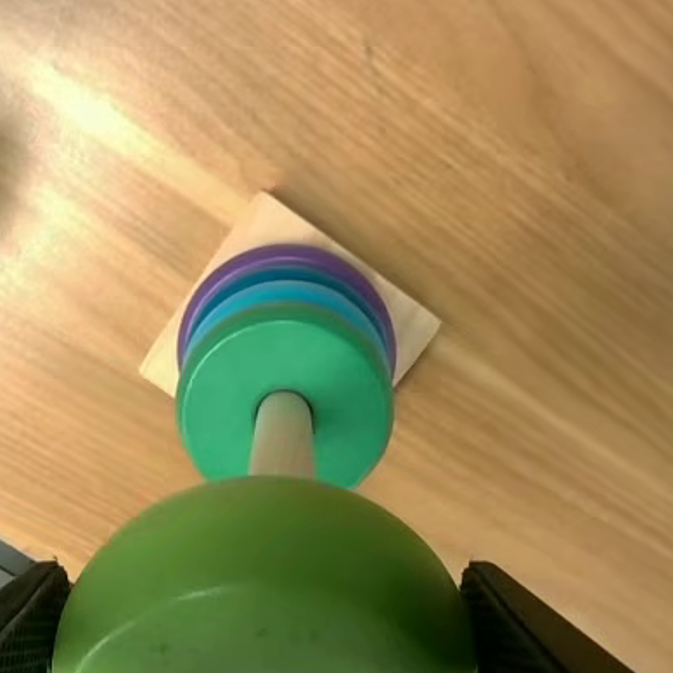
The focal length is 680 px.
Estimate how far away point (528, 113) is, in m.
0.247
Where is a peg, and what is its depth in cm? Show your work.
Position in the image: (282, 435)
Endpoints: (255, 432), (312, 436)
Apparent size = sqrt((312 - 255)**2 + (436 - 432)**2) = 57 px
Actual size ~ 1.4 cm
Depth = focal length * actual size / apparent size = 680 * 1.4 / 57 = 16.7 cm
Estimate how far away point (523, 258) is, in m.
0.262
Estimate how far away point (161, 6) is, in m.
0.242
